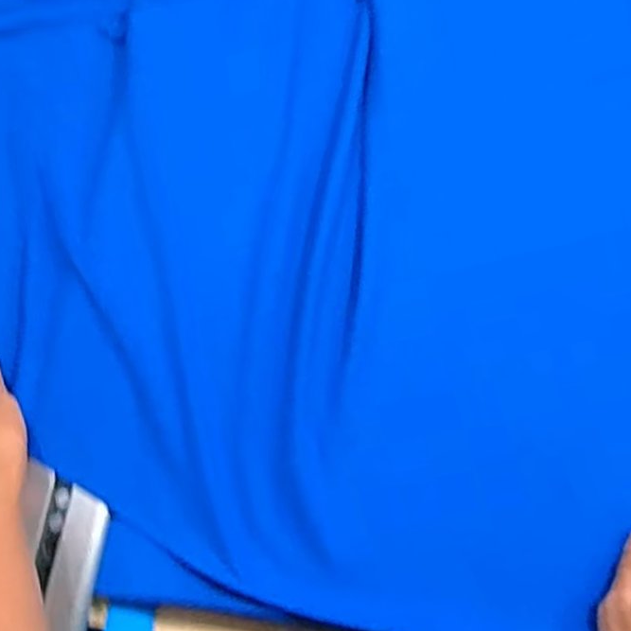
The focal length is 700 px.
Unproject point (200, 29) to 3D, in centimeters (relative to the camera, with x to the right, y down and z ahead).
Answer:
(-13.6, -33.2, 76.3)

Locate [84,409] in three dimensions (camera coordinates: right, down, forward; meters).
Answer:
(-0.216, 0.083, 0.643)

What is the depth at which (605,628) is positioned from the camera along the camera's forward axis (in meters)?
0.637

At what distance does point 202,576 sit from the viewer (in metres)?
0.627

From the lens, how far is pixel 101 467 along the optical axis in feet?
2.082

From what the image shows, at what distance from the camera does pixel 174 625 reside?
63.2cm

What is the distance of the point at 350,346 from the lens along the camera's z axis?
697 mm

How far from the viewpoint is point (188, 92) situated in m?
0.745

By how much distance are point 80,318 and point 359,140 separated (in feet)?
1.140

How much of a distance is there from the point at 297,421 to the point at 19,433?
0.242 meters

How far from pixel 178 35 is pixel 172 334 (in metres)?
0.354

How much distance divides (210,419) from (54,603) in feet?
0.639

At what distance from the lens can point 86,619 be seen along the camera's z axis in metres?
0.609

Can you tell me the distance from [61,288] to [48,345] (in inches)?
2.24

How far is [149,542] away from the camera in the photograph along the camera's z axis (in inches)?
24.74

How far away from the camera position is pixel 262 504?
2.114 feet

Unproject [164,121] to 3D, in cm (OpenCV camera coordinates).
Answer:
(-17.0, -21.6, 73.6)
